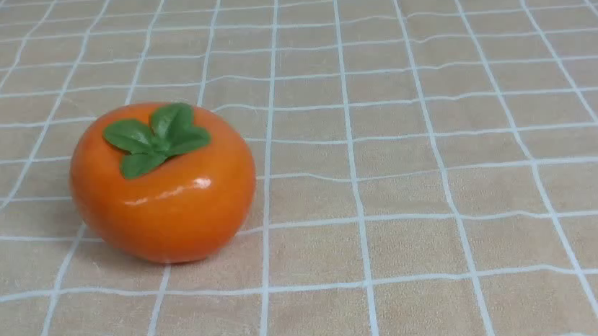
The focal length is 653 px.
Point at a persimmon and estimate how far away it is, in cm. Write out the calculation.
Pixel: (162, 180)
Edge pixels: (71, 183), (255, 183)
Size in pixels = 255 − 71 = 184 px
True size ≈ 8.3 cm
Distance = focal length × true size ÷ size in pixels = 653 × 8.3 ÷ 184 = 29.5 cm
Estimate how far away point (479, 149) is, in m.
0.367
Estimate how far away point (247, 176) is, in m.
0.301
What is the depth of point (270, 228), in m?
0.330
